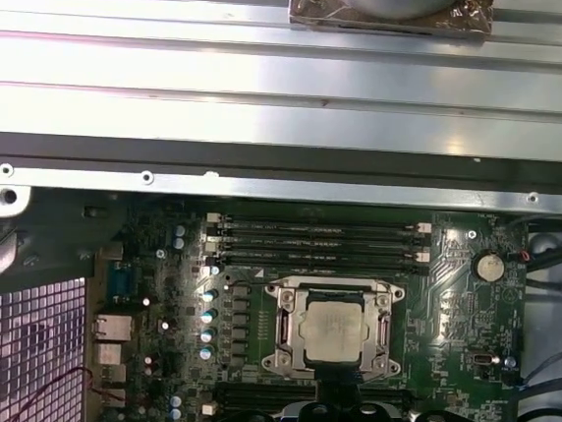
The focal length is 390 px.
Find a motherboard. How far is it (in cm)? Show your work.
Position in the image: (241, 302)
Opposite edges: (95, 326), (521, 326)
Apparent span = 521 - 95 = 426 px
True span ≈ 30.6 cm
Depth = focal length · true span / apparent span = 390 · 30.6 / 426 = 28.0 cm
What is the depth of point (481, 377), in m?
0.287
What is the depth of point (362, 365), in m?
0.285
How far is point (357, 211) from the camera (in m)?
0.289
